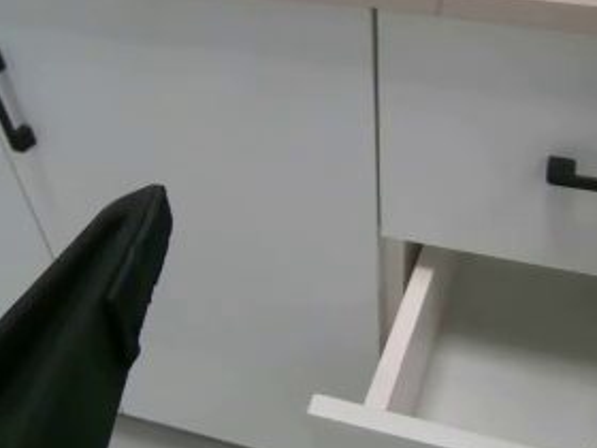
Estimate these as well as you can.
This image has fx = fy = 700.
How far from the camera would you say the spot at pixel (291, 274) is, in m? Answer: 0.665 meters
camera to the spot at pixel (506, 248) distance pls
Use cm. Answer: 55.2 centimeters
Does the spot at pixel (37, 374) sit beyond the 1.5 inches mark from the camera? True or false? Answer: true
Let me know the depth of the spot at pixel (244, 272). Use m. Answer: 0.687 meters
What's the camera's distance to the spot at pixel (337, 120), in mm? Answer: 537 millimeters
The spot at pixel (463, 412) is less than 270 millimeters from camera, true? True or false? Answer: false
